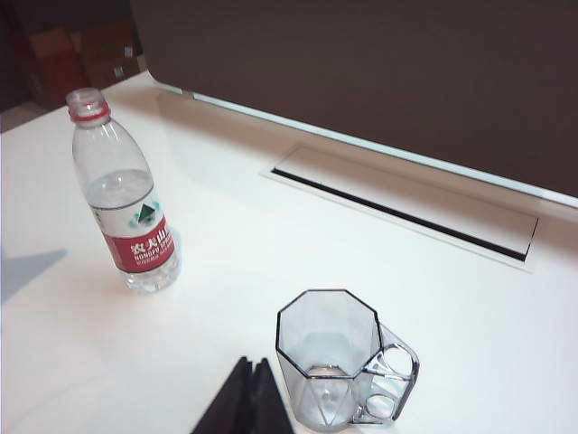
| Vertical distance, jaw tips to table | 27.3 cm. |
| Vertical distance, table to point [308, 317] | 8.0 cm. |
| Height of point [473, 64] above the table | 17.4 cm. |
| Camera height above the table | 36.3 cm. |
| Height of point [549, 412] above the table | 0.0 cm. |
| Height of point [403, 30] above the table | 20.2 cm. |
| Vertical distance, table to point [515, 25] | 22.6 cm. |
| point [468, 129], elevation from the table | 8.3 cm. |
